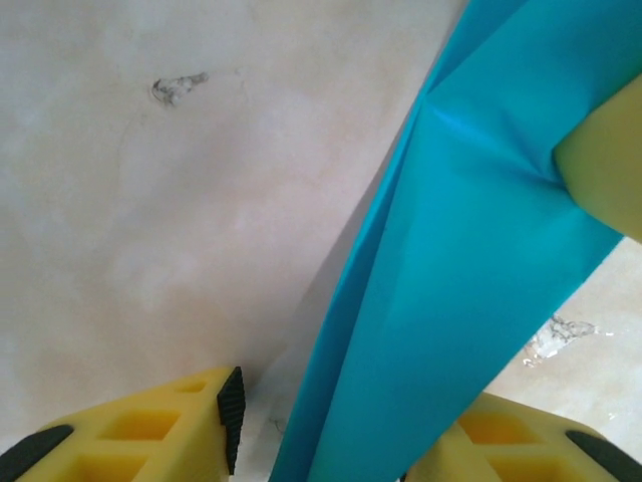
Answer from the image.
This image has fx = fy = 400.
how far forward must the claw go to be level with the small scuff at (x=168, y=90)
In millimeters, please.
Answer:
Around 18 mm to go.
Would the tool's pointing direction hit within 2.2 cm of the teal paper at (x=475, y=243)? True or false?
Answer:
false
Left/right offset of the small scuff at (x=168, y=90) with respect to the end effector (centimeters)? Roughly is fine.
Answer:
Approximately 3 cm left.
